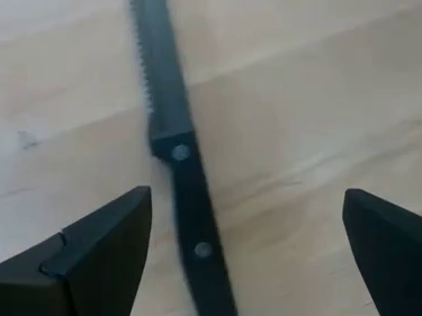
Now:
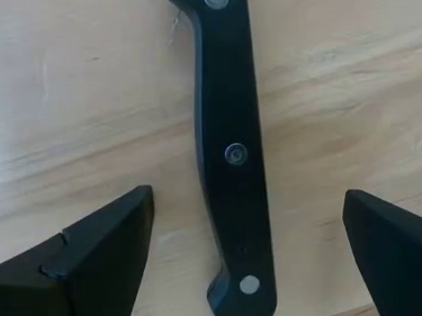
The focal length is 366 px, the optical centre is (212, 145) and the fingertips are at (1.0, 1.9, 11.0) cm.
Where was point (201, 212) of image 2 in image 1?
[185, 296]
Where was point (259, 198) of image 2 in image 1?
[224, 281]
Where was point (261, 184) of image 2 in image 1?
[224, 272]
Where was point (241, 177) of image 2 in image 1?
[209, 265]
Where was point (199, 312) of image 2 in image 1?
out of view
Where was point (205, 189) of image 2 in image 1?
[186, 277]
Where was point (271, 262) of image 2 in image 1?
out of view
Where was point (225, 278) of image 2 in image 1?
out of view
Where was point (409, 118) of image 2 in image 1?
[326, 212]
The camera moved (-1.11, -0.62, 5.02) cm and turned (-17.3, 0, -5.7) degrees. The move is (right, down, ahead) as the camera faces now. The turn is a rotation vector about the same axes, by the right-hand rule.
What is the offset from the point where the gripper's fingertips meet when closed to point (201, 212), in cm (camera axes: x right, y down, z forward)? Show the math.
Same point in image 1: (185, 296)
Lens distortion: small
With the camera's turn undone = (185, 296) rotated by (17.3, 0, 5.7) degrees = (178, 175)
Shift in y = 175 - 212 = -37 px
Pixels from centre = 175 - 145 = 30 px
Depth = (focal length × move down - pixels from centre × move ahead) / shift = (366 × (-0.62) - 30 × 5.02) / (-37) = (-226.92 - 150.6) / (-37) = -377.52 / (-37) = 10.2 cm
Right of the camera = (x - centre x) × depth / focal length = (201 - 212) × 10.2 / 366 = -0.3 cm
Down from the camera = (y - centre y) × depth / focal length = (212 - 145) × 10.2 / 366 = 1.9 cm
From the fingertips = (right, down, depth) - fingertips = (-0.3, 1.9, 10.2) - (1.0, 1.9, 11.0) = (-1.3, 0.0, -0.8) cm
Is that point where the fingertips would close? yes
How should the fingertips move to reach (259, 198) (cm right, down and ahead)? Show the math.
Same point in image 1: (224, 281)
Lens distortion: small
With the camera's turn undone = (224, 281) rotated by (17.3, 0, 5.7) degrees = (216, 165)
Shift in x = 216 - 259 = -43 px
Pixels from centre = 216 - 212 = 4 px
Depth = (focal length × move right - pixels from centre × move ahead) / shift = (366 × (-1.11) - 4 × 5.02) / (-43) = (-406.26 - 20.08) / (-43) = -426.34 / (-43) = 9.9 cm
Right of the camera = (x - centre x) × depth / focal length = (259 - 212) × 9.9 / 366 = 1.3 cm
Down from the camera = (y - centre y) × depth / focal length = (198 - 145) × 9.9 / 366 = 1.4 cm
From the fingertips = (right, down, depth) - fingertips = (1.3, 1.4, 9.9) - (1.0, 1.9, 11.0) = (0.3, -0.5, -1.1) cm
Is that point where the fingertips would close? yes
